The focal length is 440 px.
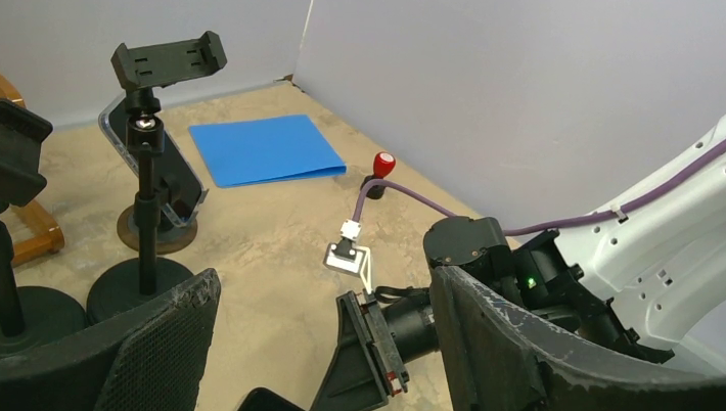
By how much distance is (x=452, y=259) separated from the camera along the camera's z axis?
355 millimetres

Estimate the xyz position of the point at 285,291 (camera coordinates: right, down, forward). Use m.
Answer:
(-0.095, 0.106, 0.541)

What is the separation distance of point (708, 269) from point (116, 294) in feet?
1.786

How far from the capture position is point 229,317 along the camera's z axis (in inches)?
19.22

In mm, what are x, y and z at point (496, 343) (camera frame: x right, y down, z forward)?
(30, 31, 99)

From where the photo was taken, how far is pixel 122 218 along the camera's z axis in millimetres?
535

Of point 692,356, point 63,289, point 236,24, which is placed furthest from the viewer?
point 236,24

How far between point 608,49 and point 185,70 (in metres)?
0.611

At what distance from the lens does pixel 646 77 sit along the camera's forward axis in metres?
0.635

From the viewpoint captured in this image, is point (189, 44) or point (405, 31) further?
point (405, 31)

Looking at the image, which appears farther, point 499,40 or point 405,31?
point 405,31

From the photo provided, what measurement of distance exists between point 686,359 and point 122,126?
0.843 meters

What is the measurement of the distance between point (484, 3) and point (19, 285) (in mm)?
751

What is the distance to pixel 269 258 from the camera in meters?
0.573

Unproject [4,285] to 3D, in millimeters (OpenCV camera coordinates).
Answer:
(-283, 63, 339)

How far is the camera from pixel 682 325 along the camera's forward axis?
39.1 cm

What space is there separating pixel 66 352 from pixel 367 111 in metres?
0.902

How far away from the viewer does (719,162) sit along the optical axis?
0.326 meters

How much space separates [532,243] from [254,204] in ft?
1.282

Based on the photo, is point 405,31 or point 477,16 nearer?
point 477,16

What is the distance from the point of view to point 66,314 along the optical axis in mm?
413

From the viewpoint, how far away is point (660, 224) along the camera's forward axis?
342 mm

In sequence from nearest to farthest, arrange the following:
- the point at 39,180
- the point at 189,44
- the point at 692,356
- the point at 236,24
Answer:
1. the point at 39,180
2. the point at 189,44
3. the point at 692,356
4. the point at 236,24
